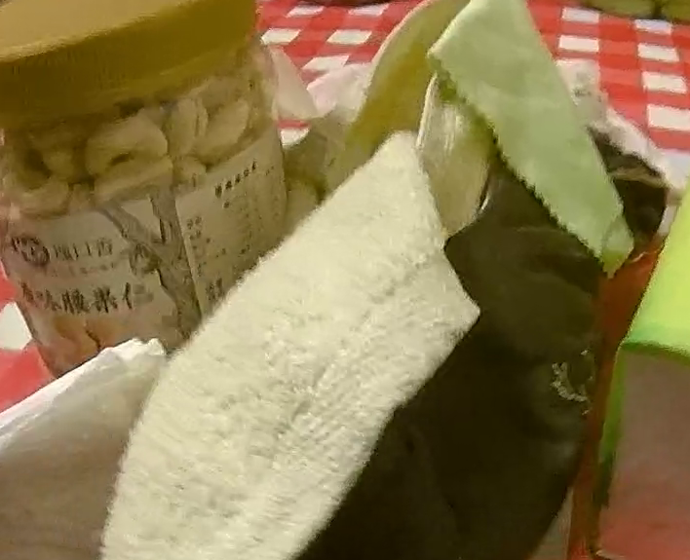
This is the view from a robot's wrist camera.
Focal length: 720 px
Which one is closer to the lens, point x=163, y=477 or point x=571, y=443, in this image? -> point x=163, y=477
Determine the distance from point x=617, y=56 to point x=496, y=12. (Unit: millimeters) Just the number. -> 283
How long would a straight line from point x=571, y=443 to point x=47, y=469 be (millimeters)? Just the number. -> 123
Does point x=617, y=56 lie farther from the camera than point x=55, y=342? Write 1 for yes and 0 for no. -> 1
